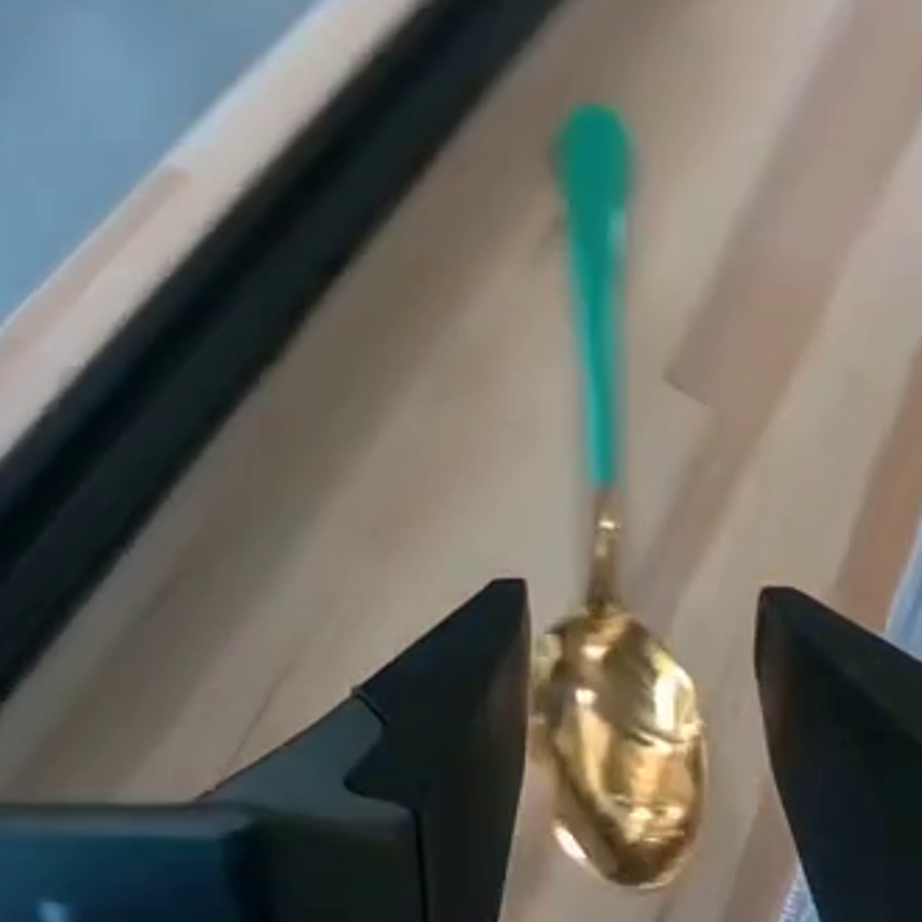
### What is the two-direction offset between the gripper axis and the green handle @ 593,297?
left: 0.008m, up: 0.024m

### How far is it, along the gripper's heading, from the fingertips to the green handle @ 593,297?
0.103m

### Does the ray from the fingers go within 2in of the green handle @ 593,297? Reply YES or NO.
YES

